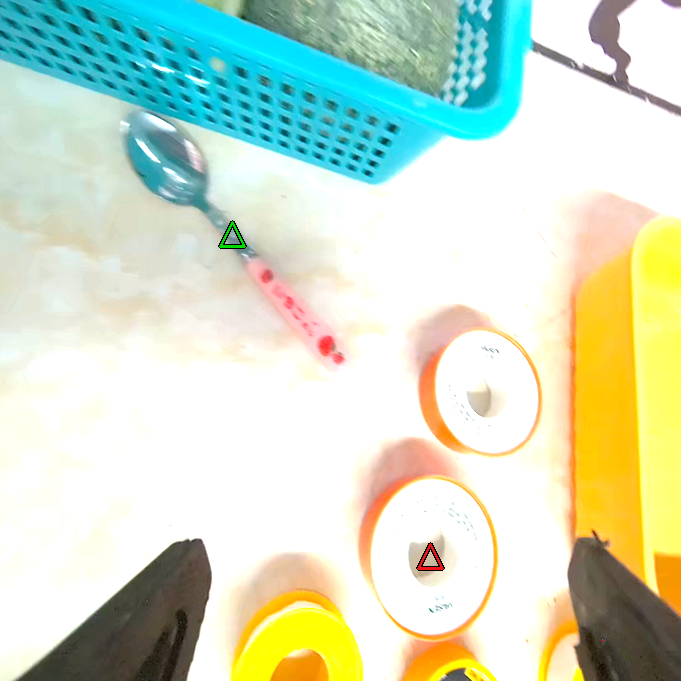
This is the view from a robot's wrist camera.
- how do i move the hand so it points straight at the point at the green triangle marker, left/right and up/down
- Left: 8 cm, then up: 3 cm
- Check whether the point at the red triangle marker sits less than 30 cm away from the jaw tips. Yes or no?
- Yes
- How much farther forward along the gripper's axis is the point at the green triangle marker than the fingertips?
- 17 cm
